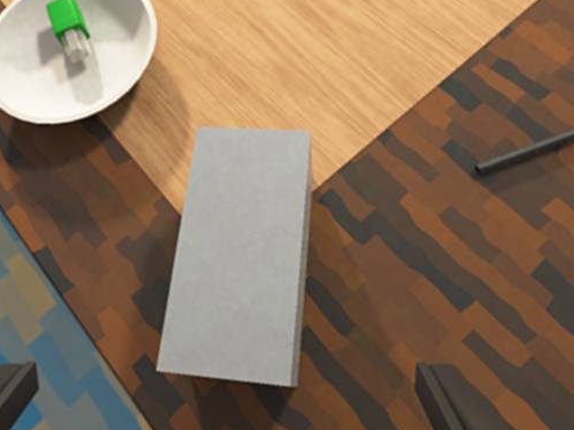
Quick sanity check: the plug located at (70, 27) more than 40 centimeters out from the camera? Return a boolean.
False
Is the bowl located at (42, 63) nearer the camera than the block located at (241, 257), or is it the reverse?
The block.
Tell me by how much the surface at (198, 75) is farther from the camera than the surface at (246, 396).
Around 5.4 centimeters.
So how far away from us is the surface at (124, 186) in this picture?
Around 25.8 centimeters.
Is the surface at (203, 139) or the surface at (396, 11) the nearer one?
The surface at (203, 139).
Compute the depth of the surface at (103, 68) in camera coordinates.
Around 27.7 centimeters.
